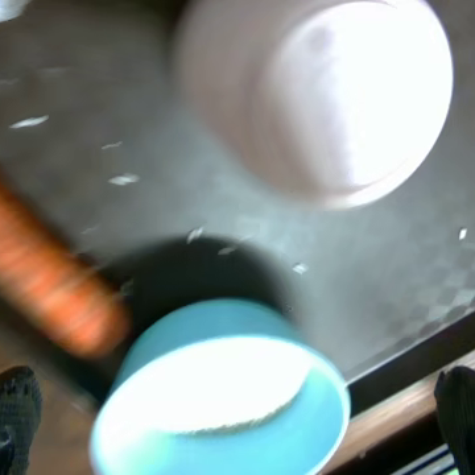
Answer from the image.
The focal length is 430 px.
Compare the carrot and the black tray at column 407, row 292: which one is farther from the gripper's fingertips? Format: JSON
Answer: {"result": "black tray"}
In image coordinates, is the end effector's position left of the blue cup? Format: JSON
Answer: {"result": true}
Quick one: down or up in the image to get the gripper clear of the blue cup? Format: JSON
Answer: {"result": "up"}
